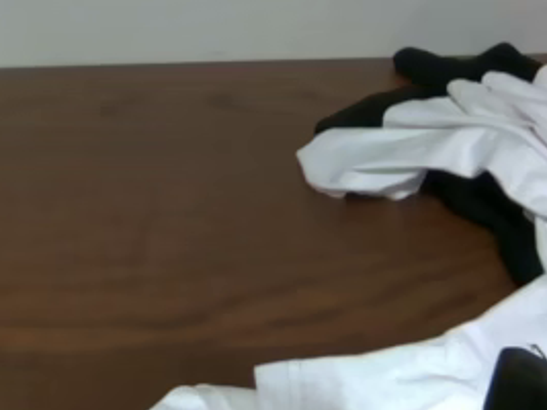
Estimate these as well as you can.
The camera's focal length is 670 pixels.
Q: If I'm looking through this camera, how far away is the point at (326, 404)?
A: 292 mm
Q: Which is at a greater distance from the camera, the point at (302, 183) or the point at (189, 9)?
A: the point at (189, 9)
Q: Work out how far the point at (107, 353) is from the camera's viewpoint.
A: 315 mm
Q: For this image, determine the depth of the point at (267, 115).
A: 525 mm
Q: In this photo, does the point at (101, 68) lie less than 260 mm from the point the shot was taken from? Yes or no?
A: no
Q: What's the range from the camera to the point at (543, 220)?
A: 394 mm
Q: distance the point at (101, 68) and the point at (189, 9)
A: 95 mm
